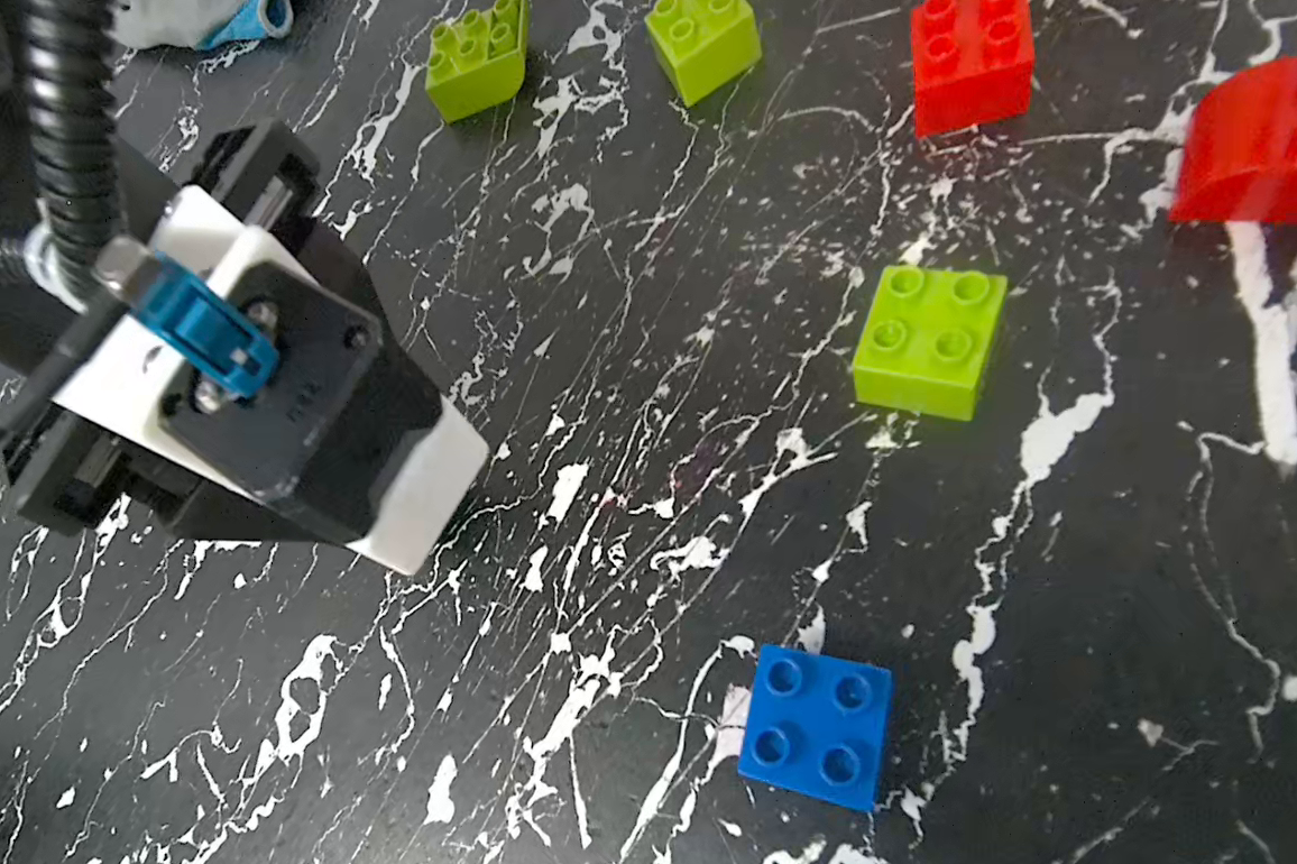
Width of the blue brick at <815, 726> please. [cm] 3.2 centimetres
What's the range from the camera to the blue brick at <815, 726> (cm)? 18.3 centimetres
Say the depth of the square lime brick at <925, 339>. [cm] 20.2 centimetres
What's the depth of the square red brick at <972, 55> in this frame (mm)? 226 millimetres
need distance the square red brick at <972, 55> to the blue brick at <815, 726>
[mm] 191 millimetres
